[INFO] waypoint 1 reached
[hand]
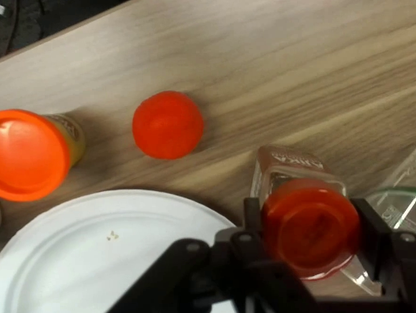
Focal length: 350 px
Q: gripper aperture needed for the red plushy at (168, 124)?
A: 4.5 cm
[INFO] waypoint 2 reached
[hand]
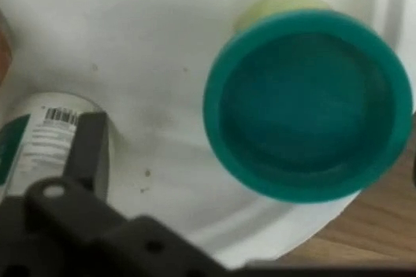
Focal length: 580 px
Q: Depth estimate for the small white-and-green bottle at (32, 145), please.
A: 16.0 cm
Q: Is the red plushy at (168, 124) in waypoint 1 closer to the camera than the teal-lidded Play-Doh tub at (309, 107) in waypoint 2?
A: no
